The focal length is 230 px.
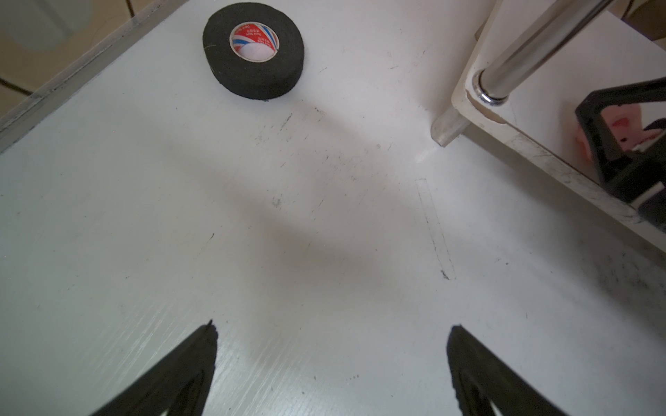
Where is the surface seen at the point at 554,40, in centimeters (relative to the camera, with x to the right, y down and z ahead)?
(12.8, -8.9, 13.3)

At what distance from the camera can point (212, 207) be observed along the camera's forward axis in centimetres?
18.6

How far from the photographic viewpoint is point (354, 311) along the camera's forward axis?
18.4 cm

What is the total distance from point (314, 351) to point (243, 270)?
0.254ft

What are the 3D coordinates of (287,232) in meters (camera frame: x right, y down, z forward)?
(-0.037, 0.019, 0.191)

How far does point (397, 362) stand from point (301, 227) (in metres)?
0.12

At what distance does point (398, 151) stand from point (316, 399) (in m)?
0.20

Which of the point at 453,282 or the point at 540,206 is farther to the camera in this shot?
the point at 540,206

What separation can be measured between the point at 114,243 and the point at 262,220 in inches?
4.09

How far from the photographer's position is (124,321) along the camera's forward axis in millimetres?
157

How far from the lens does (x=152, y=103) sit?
0.652 feet

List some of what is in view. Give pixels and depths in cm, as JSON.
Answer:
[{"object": "black tape roll", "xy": [253, 48], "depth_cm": 23.0}]

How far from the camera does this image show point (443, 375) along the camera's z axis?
0.602 feet

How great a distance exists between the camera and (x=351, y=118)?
0.753ft

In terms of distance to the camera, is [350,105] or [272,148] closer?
[272,148]

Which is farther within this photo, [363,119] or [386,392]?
[363,119]

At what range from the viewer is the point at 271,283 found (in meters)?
0.18

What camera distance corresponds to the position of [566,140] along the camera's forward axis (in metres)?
0.18
